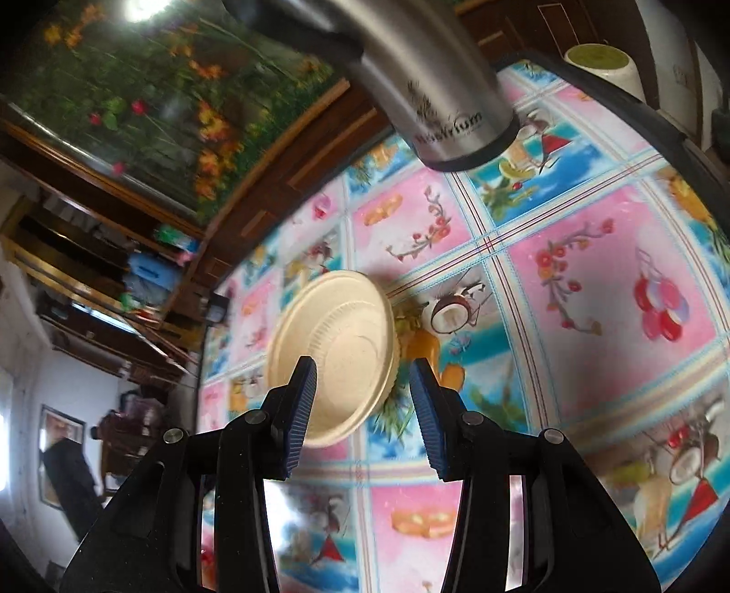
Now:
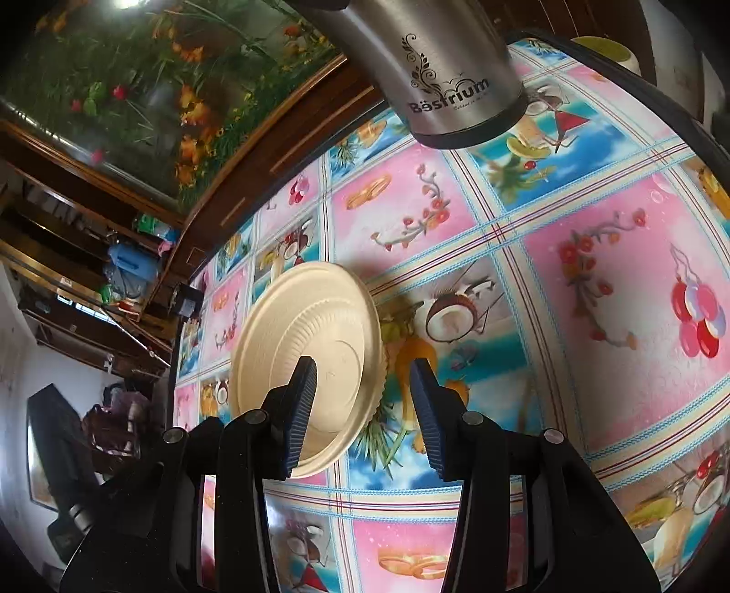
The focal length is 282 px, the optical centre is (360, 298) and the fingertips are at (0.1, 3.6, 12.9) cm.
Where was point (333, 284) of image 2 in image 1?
[355, 289]
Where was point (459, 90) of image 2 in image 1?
[456, 124]
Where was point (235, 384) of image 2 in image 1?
[270, 377]
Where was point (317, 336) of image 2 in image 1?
[342, 333]
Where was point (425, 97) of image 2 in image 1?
[429, 131]
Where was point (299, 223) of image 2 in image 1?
[323, 237]
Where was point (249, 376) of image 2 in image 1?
[284, 369]
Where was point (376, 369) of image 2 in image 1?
[390, 358]
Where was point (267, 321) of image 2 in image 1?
[298, 322]
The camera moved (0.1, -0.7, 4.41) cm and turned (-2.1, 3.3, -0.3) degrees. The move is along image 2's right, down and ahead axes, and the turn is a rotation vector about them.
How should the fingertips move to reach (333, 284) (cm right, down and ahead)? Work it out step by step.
In image 1: (355, 289)
Lens distortion: small
With the camera's turn undone = (355, 289) rotated by (2.1, -3.3, 0.3) degrees = (339, 279)
Parallax in x = 339 − 333 = 6 px, too small to triangulate
Depth ≈ 17.9 cm
Right of the camera = (x − centre x) × depth / focal length = (333 − 360) × 17.9 / 282 = -1.7 cm
Down from the camera = (y − centre y) × depth / focal length = (284 − 298) × 17.9 / 282 = -0.9 cm
From the fingertips = (right, down, depth) − fingertips = (-1.7, -0.9, 17.9) − (0.1, 3.6, 12.9) = (-1.8, -4.5, 5.0) cm
Would the fingertips close on that exact spot? no
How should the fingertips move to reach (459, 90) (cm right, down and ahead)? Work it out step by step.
In image 1: (456, 124)
Lens distortion: too large to triangulate
Depth ≈ 14.6 cm
Right of the camera ≈ 6.8 cm
Down from the camera ≈ -14.3 cm
From the fingertips = (right, down, depth) − fingertips = (6.8, -14.3, 14.6) − (0.1, 3.6, 12.9) = (6.7, -17.9, 1.7) cm
Would the fingertips close on that exact spot? no
